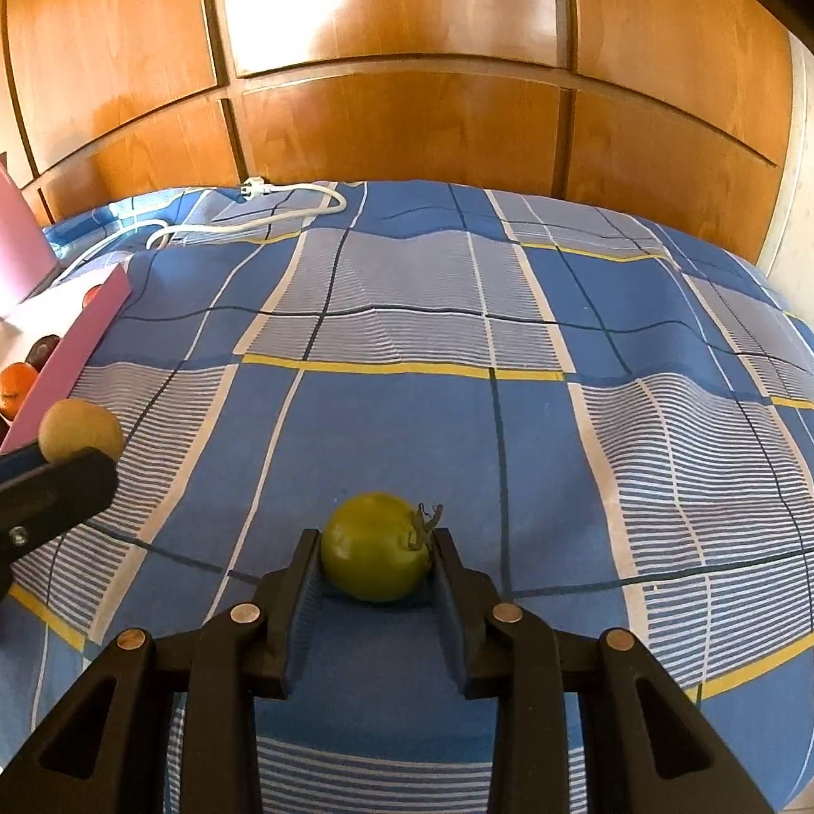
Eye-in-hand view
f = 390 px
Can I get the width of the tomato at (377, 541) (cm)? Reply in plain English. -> Width-wise, the tomato at (377, 541) comes in at 3.1cm.
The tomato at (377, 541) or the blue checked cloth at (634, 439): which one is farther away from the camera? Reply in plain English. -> Of the tomato at (377, 541) and the blue checked cloth at (634, 439), the camera is farther from the blue checked cloth.
